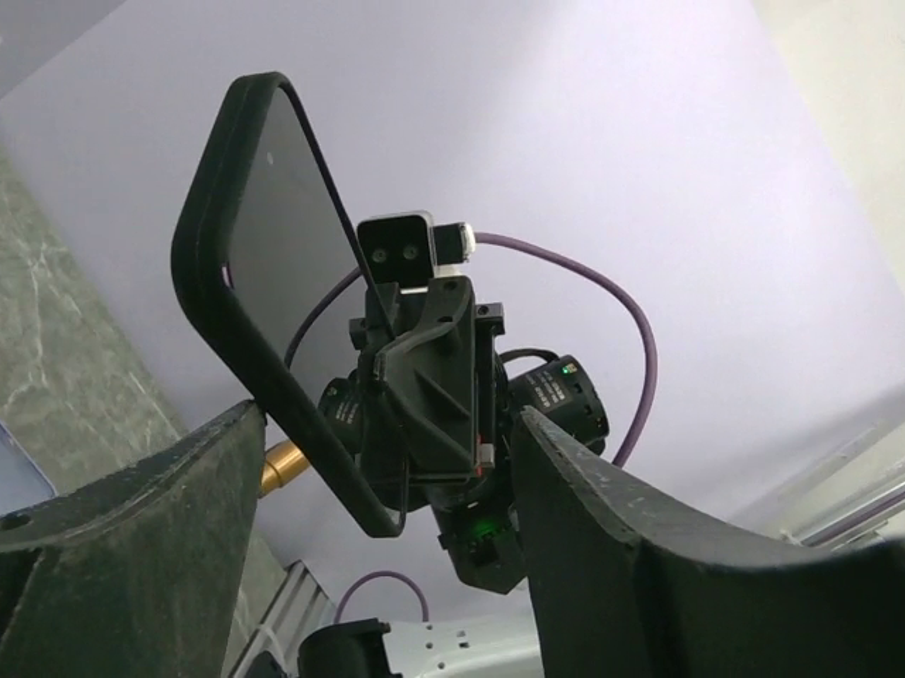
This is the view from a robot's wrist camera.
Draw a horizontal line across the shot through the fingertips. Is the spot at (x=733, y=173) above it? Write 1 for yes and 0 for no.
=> 1
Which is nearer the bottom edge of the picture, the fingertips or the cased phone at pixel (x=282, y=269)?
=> the fingertips
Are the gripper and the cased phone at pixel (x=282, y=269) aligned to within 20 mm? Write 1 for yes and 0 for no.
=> 0
